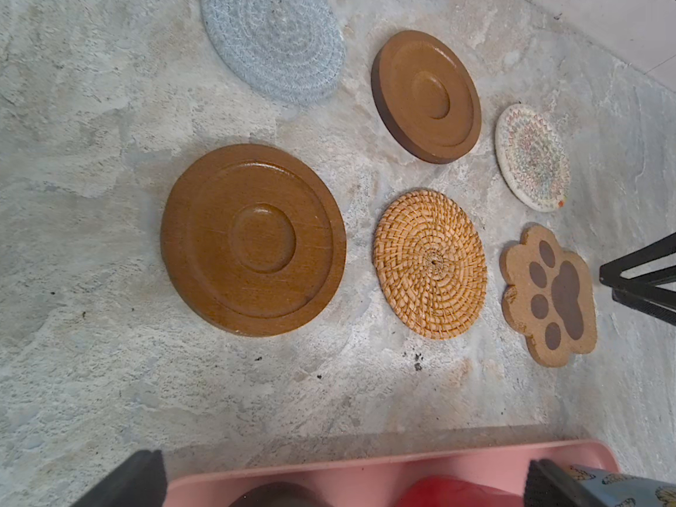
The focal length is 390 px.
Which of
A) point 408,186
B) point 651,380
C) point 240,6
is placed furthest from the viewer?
point 651,380

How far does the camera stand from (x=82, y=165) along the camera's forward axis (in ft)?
0.686

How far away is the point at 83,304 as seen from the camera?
0.197 metres

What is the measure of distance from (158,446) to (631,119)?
0.630 meters

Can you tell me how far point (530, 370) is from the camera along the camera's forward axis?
1.078ft

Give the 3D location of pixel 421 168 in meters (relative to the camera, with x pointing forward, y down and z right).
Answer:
(0.320, -0.064, 0.069)

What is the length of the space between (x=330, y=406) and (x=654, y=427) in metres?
0.366

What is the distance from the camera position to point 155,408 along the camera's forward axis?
202 millimetres

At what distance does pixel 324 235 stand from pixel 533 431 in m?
0.228

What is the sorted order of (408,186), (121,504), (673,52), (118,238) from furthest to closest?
(673,52)
(408,186)
(118,238)
(121,504)

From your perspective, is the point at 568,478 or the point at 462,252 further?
the point at 462,252

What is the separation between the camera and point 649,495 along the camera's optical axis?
25.1 cm

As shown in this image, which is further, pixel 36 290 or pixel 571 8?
pixel 571 8

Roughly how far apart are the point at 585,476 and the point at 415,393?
145mm

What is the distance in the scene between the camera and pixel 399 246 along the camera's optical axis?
0.286 m

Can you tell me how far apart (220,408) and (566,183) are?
0.378 m

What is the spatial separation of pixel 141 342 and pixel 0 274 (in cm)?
6.8

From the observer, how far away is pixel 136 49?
23.4 centimetres

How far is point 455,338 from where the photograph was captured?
300 millimetres

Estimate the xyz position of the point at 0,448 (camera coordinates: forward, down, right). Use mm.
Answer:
(174, 78, -144)

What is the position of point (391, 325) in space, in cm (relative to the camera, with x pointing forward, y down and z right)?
(27.5, 4.7, 3.7)

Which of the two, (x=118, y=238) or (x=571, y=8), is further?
(x=571, y=8)

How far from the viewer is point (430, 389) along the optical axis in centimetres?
28.0
